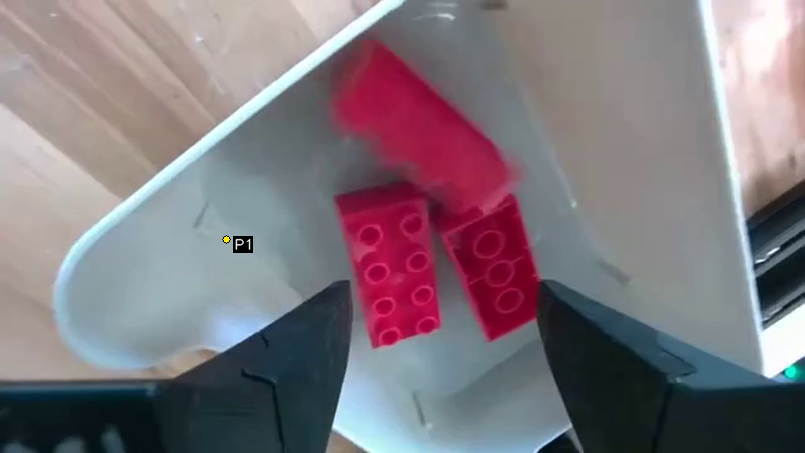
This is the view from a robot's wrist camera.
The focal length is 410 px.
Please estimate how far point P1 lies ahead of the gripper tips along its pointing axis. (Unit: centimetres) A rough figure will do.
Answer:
about 5 centimetres
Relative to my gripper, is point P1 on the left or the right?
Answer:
left
